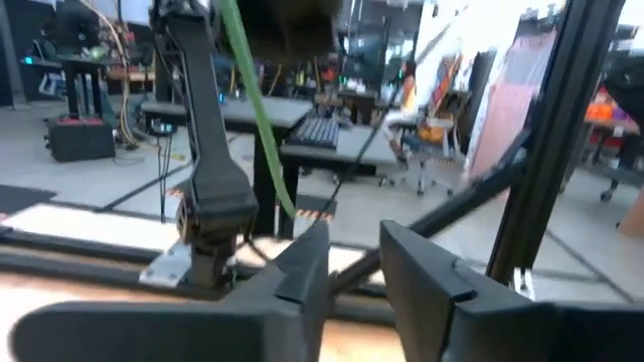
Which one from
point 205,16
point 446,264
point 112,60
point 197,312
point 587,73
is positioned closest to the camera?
point 197,312

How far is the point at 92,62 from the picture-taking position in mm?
3401

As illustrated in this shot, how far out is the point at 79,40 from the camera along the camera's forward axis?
10.959 ft

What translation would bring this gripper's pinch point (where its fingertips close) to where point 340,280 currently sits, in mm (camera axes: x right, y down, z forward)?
(9, 97, 284)

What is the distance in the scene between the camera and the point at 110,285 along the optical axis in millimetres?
415

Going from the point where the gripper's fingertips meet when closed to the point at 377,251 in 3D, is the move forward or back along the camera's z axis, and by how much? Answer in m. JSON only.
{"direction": "forward", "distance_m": 0.268}

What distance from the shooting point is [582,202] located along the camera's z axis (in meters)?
3.909

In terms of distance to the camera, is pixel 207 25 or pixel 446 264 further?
pixel 207 25

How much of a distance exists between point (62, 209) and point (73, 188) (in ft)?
8.864

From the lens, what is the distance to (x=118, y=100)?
13.136 feet

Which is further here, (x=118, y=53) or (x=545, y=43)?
(x=118, y=53)

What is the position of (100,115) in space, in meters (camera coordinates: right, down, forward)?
(-2.566, -0.790, 3.688)

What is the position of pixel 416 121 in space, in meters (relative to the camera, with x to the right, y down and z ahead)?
(1.012, -0.699, 3.606)

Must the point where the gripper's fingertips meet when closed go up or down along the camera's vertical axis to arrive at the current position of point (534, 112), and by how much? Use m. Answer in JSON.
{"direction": "up", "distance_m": 0.091}

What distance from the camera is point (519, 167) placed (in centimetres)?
33.2

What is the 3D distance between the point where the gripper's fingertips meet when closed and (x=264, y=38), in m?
0.179

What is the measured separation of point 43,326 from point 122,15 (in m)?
5.619

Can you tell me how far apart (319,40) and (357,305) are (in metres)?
0.320

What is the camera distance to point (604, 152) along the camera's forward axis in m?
4.596

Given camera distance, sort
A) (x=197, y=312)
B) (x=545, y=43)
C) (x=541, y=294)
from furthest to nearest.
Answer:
(x=545, y=43)
(x=541, y=294)
(x=197, y=312)

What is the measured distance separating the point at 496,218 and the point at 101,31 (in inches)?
177.83

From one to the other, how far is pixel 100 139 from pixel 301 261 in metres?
3.956

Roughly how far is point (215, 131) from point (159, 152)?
13.017ft

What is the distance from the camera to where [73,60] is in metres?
3.314

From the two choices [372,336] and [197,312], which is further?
[372,336]

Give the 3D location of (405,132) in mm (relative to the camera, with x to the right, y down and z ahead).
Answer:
(910, -589, 3692)

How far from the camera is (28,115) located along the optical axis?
4718 mm
